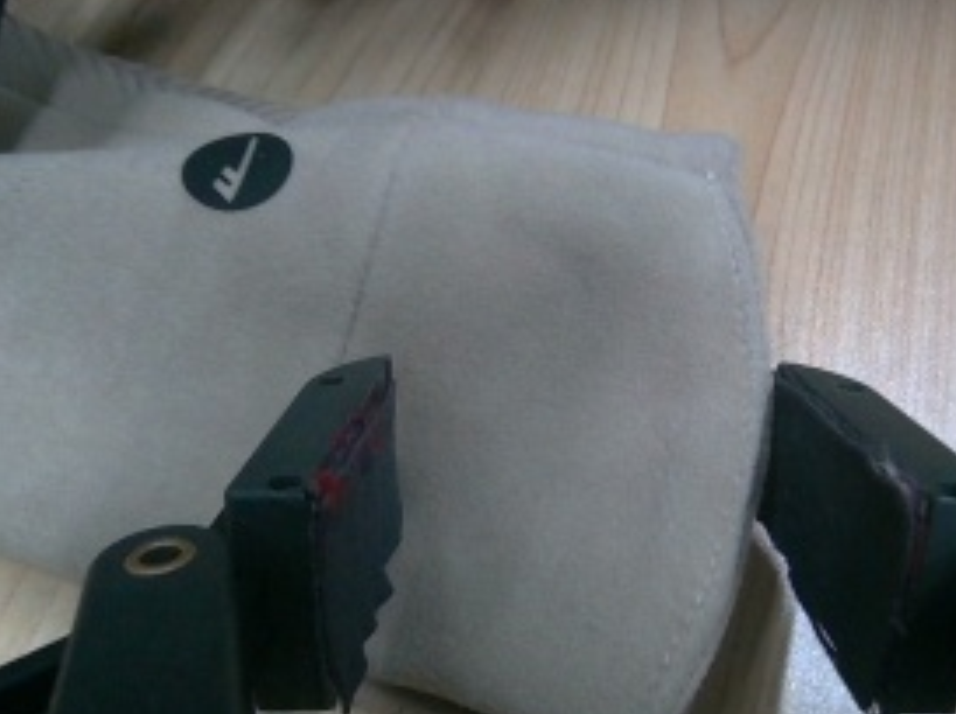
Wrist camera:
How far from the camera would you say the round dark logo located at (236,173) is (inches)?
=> 4.7in
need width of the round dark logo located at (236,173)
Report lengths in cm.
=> 1.7cm
